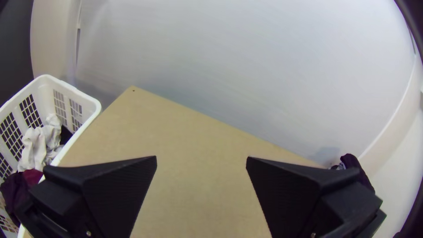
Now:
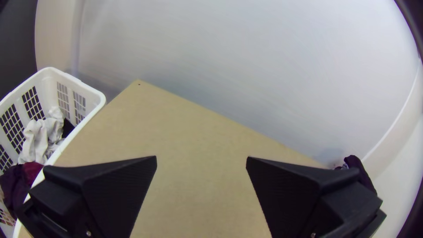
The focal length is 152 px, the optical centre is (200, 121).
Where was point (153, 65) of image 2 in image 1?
[148, 71]
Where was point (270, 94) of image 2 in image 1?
[263, 96]
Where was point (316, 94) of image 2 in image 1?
[309, 95]
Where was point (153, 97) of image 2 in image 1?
[148, 102]
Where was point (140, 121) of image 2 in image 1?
[136, 127]
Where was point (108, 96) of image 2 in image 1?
[104, 103]
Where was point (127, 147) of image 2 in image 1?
[124, 152]
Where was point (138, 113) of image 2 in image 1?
[134, 119]
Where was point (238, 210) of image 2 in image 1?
[234, 212]
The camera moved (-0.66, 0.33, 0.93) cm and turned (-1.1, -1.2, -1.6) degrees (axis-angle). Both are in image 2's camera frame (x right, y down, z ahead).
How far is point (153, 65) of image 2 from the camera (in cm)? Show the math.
Same point in image 1: (148, 71)
Lens distortion: too large to triangulate
Estimated depth ≈ 51.6 cm
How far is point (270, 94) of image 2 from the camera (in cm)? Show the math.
Same point in image 1: (263, 96)
Lens distortion: too large to triangulate
Estimated depth ≈ 51.9 cm
